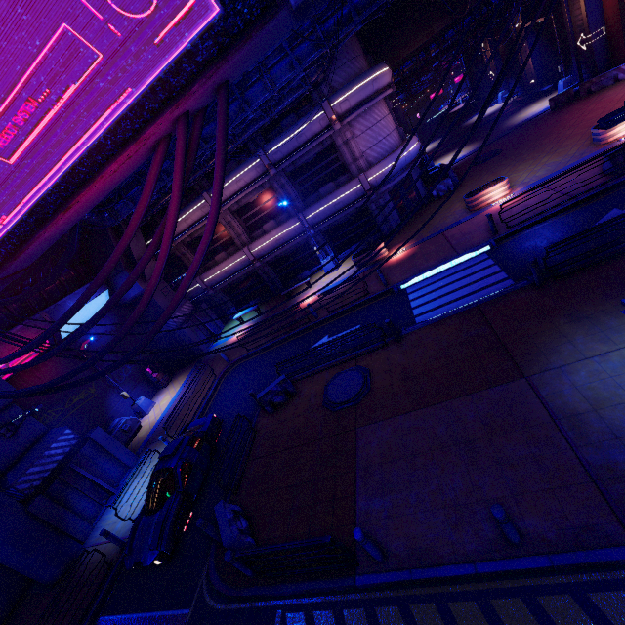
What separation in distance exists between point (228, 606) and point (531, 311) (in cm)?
1195

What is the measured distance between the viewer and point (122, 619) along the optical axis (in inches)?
372

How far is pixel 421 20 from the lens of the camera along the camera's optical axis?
22359 mm

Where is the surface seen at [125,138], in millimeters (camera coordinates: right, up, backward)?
(-1778, 1657, -2971)

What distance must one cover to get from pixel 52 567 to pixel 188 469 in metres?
7.08

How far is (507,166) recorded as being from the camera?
20.4 meters

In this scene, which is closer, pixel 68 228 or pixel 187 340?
pixel 68 228

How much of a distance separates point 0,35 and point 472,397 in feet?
33.1

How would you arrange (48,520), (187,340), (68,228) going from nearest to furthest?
(68,228) < (48,520) < (187,340)

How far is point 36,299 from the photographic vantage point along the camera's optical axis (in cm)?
1838

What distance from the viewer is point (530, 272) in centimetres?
1153

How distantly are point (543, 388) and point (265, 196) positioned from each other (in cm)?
2026

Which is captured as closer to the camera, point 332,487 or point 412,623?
point 412,623

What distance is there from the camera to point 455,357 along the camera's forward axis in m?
10.1

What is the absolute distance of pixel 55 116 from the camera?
2.64 meters

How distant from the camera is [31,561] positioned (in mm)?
11875

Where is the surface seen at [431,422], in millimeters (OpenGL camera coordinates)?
(3304, -3060, -8703)

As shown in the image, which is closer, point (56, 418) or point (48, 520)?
point (48, 520)

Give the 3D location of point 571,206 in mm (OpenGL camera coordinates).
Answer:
(10980, 4487, -13234)

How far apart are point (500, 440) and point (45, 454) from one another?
1797 centimetres

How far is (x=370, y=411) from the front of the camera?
33.6 ft

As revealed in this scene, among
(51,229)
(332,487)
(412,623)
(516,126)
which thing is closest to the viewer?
(51,229)

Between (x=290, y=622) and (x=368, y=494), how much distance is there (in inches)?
123
